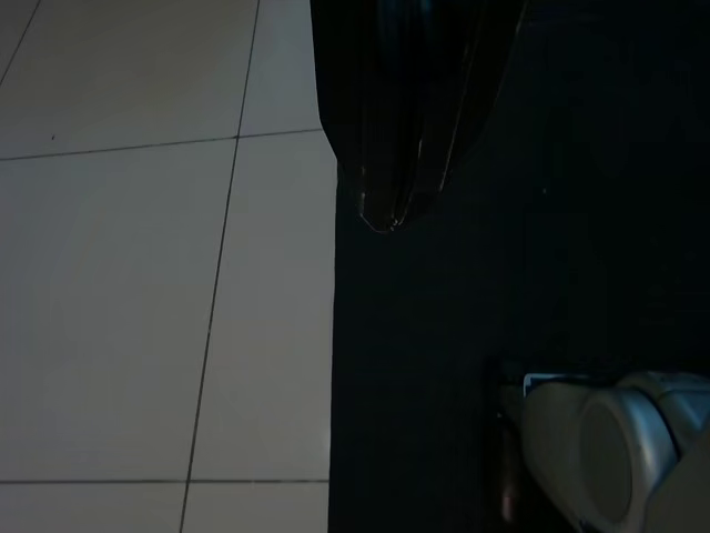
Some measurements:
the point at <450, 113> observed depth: 68 millimetres
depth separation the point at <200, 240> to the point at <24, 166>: 124 millimetres
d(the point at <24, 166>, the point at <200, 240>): 433 millimetres
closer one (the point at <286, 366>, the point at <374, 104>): the point at <374, 104>
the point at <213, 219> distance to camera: 732 millimetres
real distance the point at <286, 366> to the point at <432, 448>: 216 millimetres
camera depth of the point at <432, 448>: 533 millimetres
